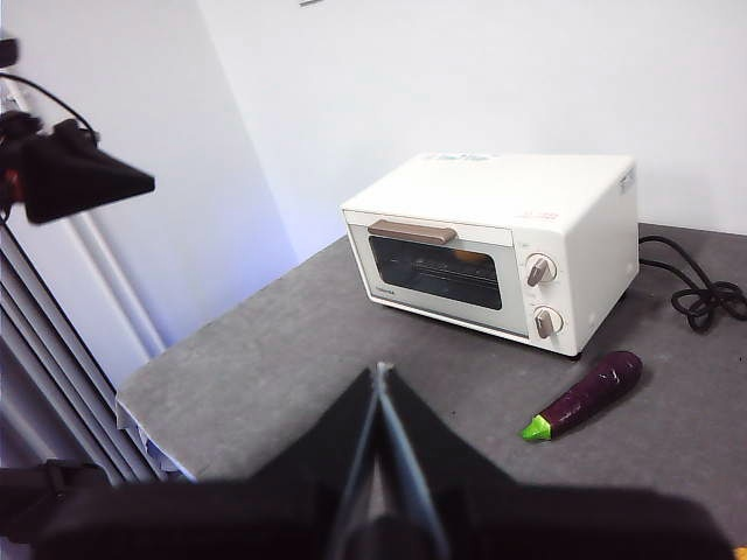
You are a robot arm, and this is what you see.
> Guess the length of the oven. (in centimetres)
41.7 cm
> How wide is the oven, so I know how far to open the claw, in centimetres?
27.4 cm
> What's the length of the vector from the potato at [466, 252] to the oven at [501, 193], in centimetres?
9.3 cm
